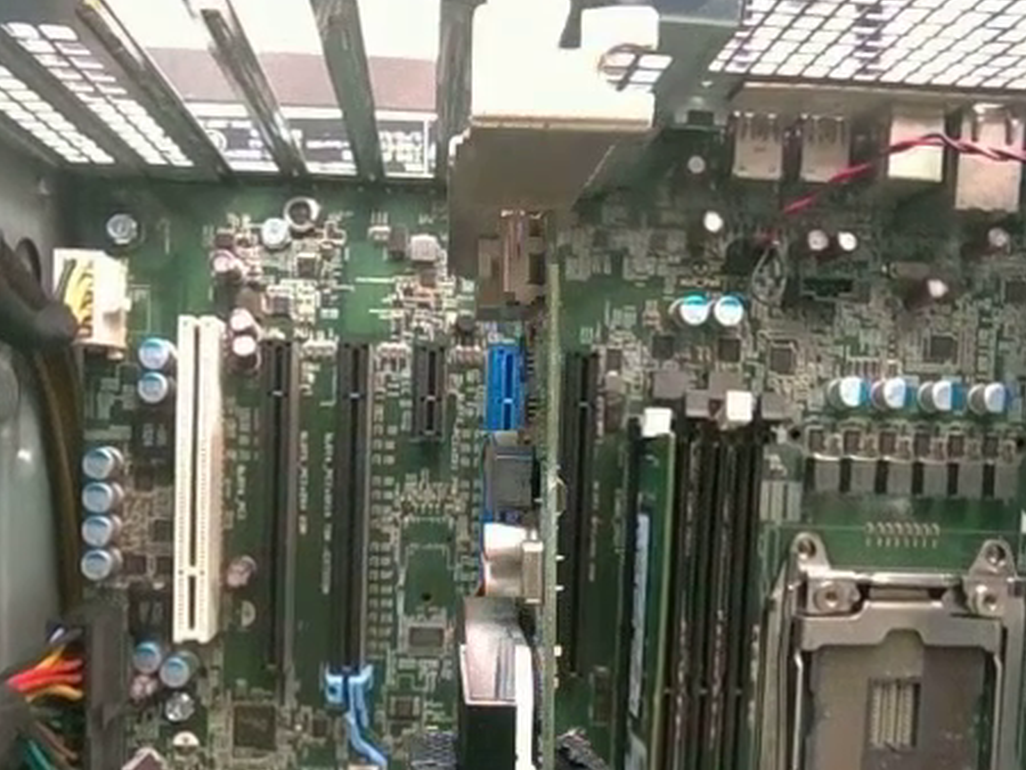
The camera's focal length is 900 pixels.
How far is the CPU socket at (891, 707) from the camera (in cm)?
26.9
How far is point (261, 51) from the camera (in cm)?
16.1
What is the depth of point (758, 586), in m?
0.253
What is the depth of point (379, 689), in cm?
25.3
